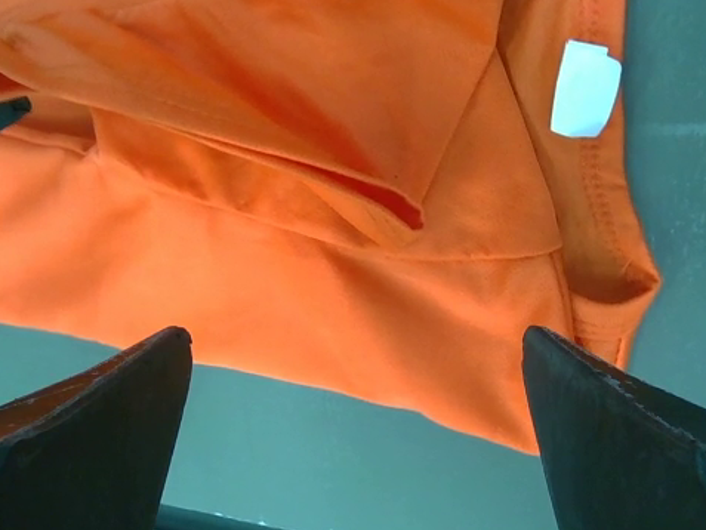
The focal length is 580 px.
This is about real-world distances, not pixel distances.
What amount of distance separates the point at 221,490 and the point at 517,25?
25.2cm

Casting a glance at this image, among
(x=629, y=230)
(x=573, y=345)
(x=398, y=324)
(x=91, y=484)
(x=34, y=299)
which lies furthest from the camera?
(x=34, y=299)

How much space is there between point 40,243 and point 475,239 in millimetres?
216

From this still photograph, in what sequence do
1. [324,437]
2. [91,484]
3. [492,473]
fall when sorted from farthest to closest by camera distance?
[324,437], [492,473], [91,484]

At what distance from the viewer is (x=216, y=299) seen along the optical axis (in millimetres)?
247

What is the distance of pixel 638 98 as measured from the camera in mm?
173

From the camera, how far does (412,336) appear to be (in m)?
0.210

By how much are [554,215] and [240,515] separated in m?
0.219

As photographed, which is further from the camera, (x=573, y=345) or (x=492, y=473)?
(x=492, y=473)

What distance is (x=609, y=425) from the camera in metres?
0.097

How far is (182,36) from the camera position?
0.680ft

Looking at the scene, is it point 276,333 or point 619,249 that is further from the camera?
point 276,333

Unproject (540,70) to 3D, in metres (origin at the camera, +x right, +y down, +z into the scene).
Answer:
(0.058, -0.060, 0.177)

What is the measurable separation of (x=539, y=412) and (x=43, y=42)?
0.181 meters

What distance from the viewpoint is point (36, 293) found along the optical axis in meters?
0.289

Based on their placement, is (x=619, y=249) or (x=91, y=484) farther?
(x=619, y=249)

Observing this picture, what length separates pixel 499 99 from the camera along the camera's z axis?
18.3 centimetres

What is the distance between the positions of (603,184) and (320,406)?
5.82 inches

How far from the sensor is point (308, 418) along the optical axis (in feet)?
0.851

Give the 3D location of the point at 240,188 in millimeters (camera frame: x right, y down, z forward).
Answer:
(-41, -28, 213)

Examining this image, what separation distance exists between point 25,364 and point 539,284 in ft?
0.934

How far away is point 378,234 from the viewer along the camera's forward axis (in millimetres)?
197

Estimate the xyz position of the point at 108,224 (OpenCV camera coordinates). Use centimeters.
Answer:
(-10.7, -1.8, 25.7)
